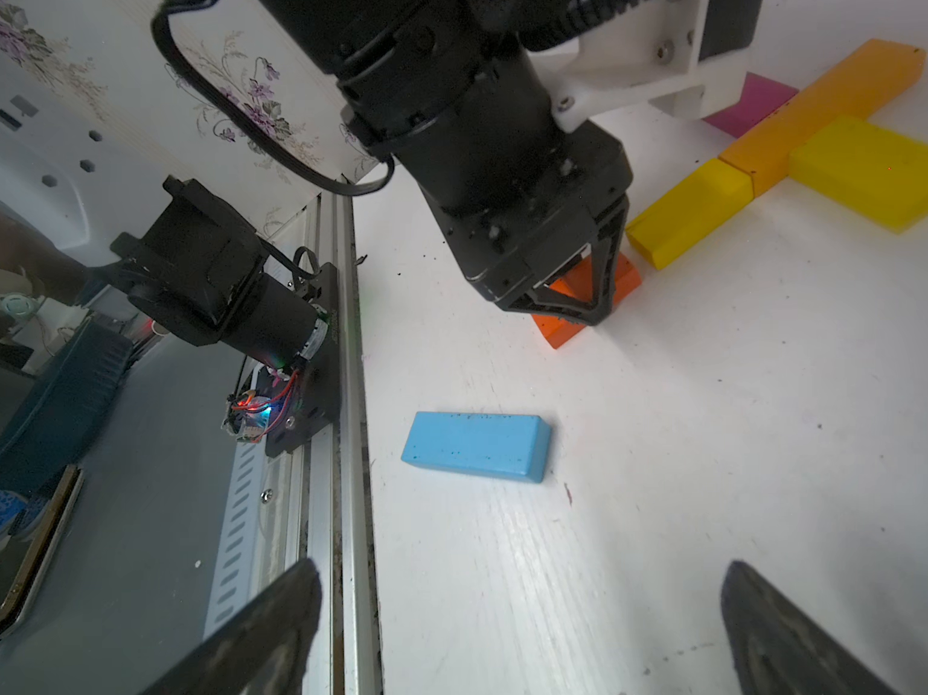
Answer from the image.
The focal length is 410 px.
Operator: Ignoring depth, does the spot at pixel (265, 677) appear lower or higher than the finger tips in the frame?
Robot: Lower
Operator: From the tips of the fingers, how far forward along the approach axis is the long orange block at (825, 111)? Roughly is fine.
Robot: Around 170 mm
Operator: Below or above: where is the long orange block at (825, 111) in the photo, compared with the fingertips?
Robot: Above
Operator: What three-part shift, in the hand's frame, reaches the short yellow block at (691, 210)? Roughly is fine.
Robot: 94 mm to the right, 54 mm up, 163 mm forward
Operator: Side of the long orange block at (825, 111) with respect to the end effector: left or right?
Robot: Right
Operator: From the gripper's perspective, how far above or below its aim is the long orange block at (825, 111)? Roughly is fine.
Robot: 97 mm up
